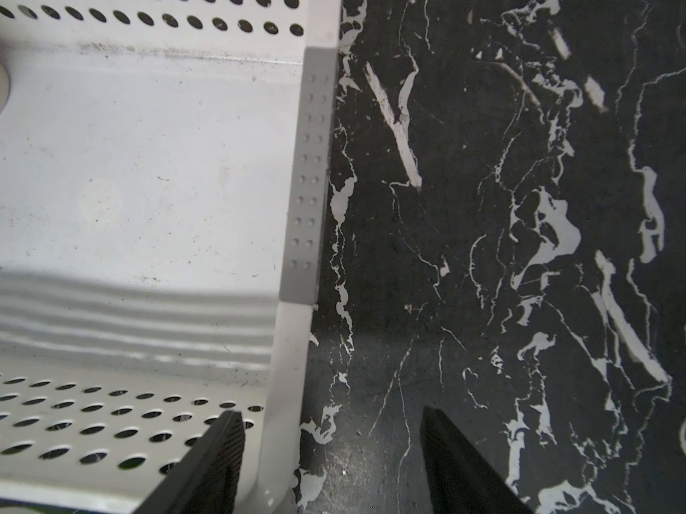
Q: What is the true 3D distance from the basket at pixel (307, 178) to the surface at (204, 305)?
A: roughly 10.6 centimeters
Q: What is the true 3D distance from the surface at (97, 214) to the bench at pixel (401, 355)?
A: roughly 20.4 centimeters
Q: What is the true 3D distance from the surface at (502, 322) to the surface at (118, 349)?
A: roughly 23.0 centimeters
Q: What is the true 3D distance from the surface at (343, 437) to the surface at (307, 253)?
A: roughly 11.4 centimeters
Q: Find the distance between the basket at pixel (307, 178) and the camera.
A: roughly 11.5 centimeters
